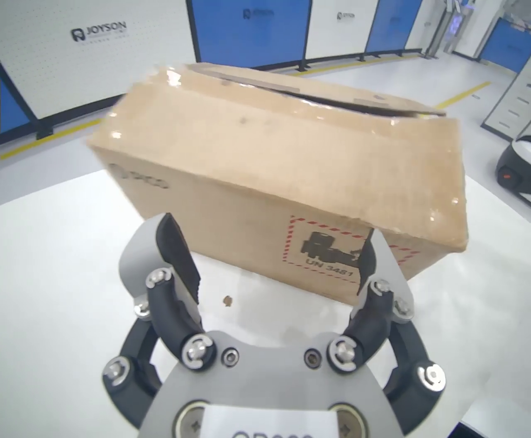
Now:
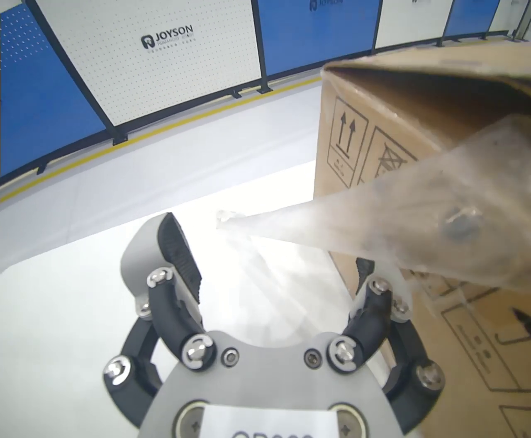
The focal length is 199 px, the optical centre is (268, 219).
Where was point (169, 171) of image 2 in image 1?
[103, 165]
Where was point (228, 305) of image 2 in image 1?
[133, 223]
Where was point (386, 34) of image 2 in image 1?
[315, 47]
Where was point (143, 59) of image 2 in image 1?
[73, 51]
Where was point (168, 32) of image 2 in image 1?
[100, 27]
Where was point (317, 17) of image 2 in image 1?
[251, 25]
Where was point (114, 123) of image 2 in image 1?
[38, 116]
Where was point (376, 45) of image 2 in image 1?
[306, 56]
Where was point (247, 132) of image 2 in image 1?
hidden
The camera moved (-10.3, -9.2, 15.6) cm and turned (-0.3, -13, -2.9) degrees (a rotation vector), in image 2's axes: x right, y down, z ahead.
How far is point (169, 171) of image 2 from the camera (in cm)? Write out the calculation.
Same point in image 1: (103, 165)
Lens distortion: too large to triangulate
Depth by eye ≈ 134.7 cm
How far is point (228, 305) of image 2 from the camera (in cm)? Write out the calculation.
Same point in image 1: (133, 223)
Lens distortion: small
Without the rotation = (133, 223) rotated by (0.3, 13, 2.9) degrees = (191, 217)
Parallax in y = 217 - 305 = -88 px
Pixels from centre = 217 - 219 = -2 px
Depth = (focal length * move down - pixels from centre * move ahead) / parallax = (199 * (-9.2) - (-2) * 15.6) / (-88) = (-1830.8 - (-31.2)) / (-88) = -1799.6 / (-88) = 20.4 cm
